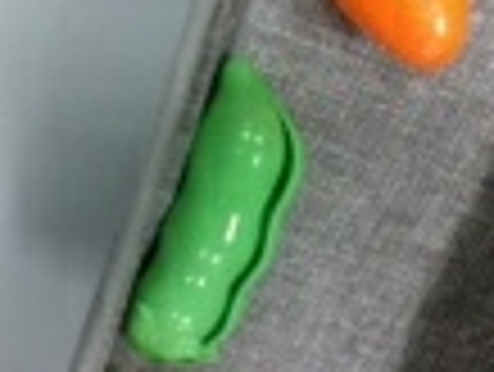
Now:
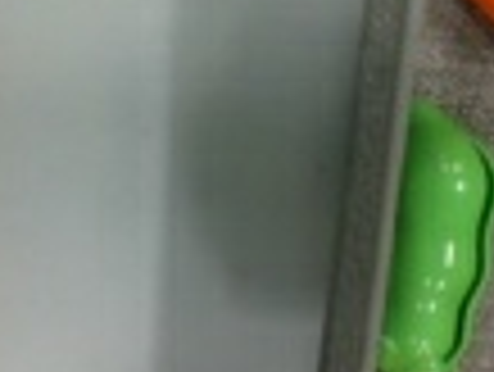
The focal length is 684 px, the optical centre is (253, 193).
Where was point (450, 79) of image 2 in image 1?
[280, 48]
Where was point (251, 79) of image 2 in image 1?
[95, 10]
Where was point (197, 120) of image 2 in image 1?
[23, 38]
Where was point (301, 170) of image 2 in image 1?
[131, 123]
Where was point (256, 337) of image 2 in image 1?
[43, 293]
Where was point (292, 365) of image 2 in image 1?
[77, 330]
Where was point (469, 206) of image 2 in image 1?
[261, 182]
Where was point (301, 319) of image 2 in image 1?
[97, 283]
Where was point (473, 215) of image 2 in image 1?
[264, 193]
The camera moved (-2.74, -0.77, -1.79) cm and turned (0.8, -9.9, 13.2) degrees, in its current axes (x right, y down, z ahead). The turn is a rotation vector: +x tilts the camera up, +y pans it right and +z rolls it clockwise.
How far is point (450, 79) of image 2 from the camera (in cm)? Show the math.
Same point in image 1: (280, 48)
Lens distortion: small
With the camera's turn undone = (280, 48) rotated by (-0.8, 9.9, -13.2) degrees = (365, 39)
Shift in x = 365 − 450 = -85 px
Pixels from centre = 365 − 253 = 112 px
Depth = (focal length × move right − pixels from centre × move ahead) / shift = (684 × (-2.74) − 112 × (-1.79)) / (-85) = (-1874.16 − (-200.48)) / (-85) = -1673.68 / (-85) = 19.7 cm
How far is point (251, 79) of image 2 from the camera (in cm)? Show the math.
Same point in image 1: (95, 10)
Lens distortion: small
With the camera's turn undone = (95, 10) rotated by (-0.8, 9.9, -13.2) degrees = (180, 52)
Shift in x = 180 − 251 = -71 px
Pixels from centre = 180 − 253 = -73 px
Depth = (focal length × move right − pixels from centre × move ahead) / shift = (684 × (-2.74) − (-73) × (-1.79)) / (-71) = (-1874.16 − 130.67) / (-71) = -2004.83 / (-71) = 28.2 cm
